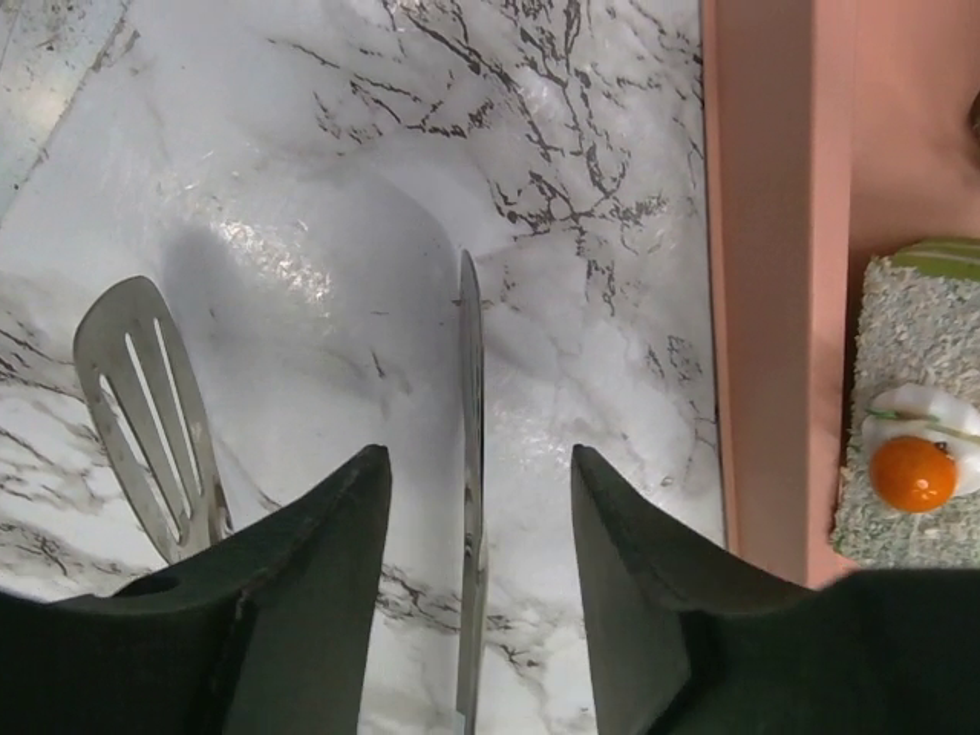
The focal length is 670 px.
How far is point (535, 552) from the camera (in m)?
0.19
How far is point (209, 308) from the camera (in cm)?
15.2
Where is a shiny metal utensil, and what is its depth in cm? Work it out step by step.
Pixel: (129, 348)
Edges: (101, 437), (202, 403)
Size in pixels = sqrt((202 - 101)^2 + (437 - 403)^2) = 107 px
Real size ≈ 2.5 cm
Depth = focal length * real size / size in pixels = 670 * 2.5 / 107 = 15.7 cm
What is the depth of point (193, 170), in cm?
13.9
